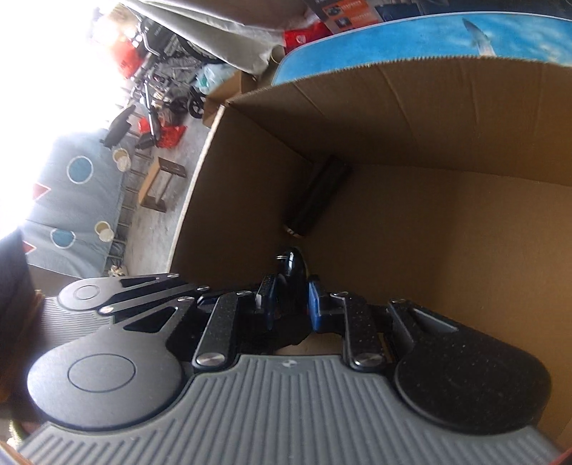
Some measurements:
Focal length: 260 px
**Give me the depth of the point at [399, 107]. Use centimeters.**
about 14.0 cm

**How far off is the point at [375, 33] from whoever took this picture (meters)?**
about 0.286 m

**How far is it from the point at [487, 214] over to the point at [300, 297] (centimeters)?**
about 15.8 cm

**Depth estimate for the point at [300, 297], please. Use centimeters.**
about 13.3 cm

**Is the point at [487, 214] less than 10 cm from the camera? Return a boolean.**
false

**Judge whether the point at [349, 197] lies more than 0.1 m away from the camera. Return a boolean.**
true

